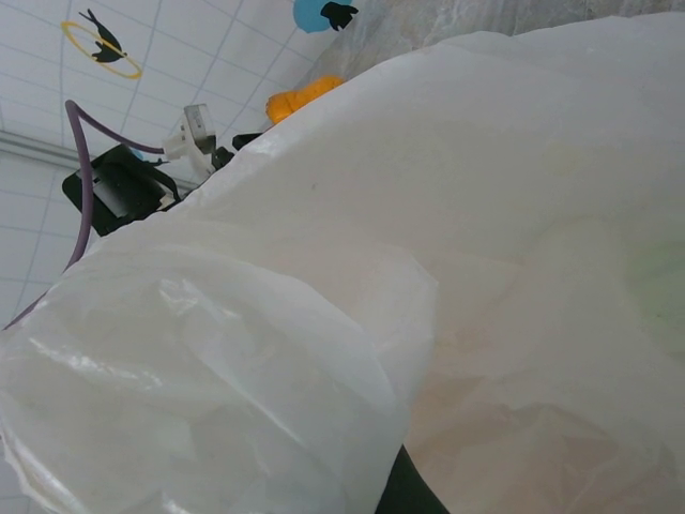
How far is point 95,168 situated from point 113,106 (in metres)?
0.399

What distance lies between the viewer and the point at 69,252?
790 mm

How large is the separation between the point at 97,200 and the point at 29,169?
57.5 centimetres

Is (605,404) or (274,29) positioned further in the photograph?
(274,29)

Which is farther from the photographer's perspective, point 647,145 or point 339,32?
point 339,32

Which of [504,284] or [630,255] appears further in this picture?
[504,284]

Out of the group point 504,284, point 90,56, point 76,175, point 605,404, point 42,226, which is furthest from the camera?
point 42,226

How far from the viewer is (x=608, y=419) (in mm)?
177

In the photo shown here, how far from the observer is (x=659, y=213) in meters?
0.185

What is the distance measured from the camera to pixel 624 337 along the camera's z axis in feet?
0.602

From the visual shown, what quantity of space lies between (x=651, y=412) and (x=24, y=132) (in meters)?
0.964

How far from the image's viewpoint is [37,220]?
0.775 meters

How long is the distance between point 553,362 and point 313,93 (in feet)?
0.999

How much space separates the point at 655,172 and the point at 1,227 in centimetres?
93.9

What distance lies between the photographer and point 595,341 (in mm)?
190

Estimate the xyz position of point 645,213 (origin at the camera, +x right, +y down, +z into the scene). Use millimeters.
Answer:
(137, -20, 190)

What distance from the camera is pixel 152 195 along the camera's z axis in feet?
1.256

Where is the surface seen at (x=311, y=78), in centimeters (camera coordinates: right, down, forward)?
(-4.5, -23.2, 54.2)

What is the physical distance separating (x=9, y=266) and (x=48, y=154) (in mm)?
218

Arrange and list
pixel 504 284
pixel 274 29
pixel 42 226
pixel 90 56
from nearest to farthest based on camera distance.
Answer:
1. pixel 504 284
2. pixel 274 29
3. pixel 90 56
4. pixel 42 226

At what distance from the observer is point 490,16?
0.291m

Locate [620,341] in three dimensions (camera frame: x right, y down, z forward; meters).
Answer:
(0.121, 0.037, 0.184)

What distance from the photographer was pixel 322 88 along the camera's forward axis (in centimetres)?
38.6
